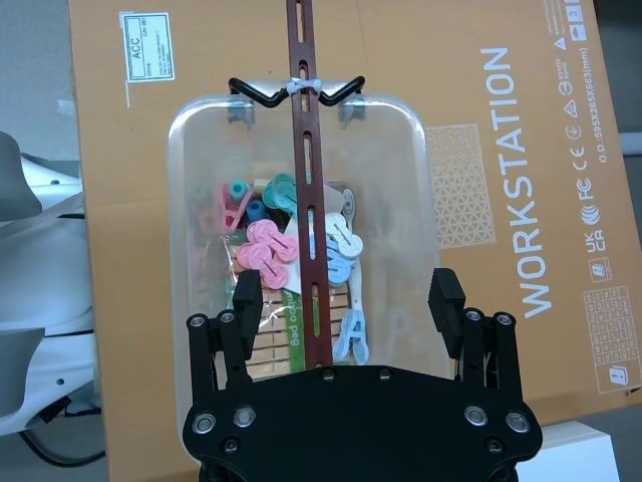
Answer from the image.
From where the picture was taken, the basket near [177, 151] is about 0.268 meters away.
The 3D distance between the spot at [259, 467] and the basket near [177, 151] comes to 0.223 meters.
The spot at [578, 200] is at a depth of 0.493 meters.
The camera is separated from the spot at [429, 197] by 0.298 meters.
Relative to the camera, the spot at [123, 301] sits at a depth of 0.412 meters.
